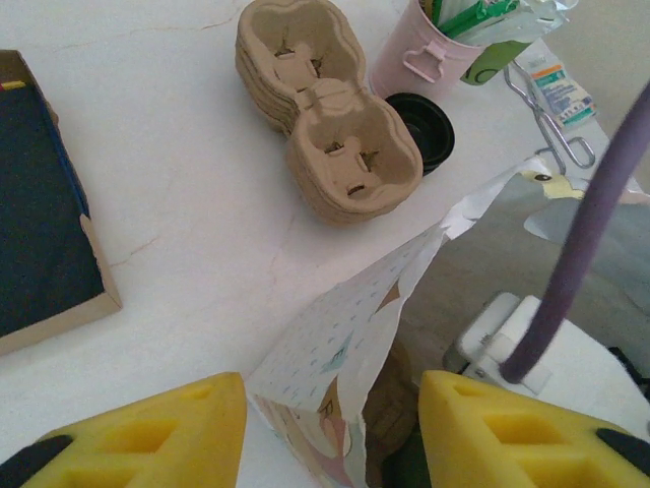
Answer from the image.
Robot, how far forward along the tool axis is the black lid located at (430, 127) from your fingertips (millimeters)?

384 mm.

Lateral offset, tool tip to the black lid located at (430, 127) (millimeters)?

111 mm to the right.

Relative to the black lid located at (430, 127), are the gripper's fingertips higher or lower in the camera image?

Lower.

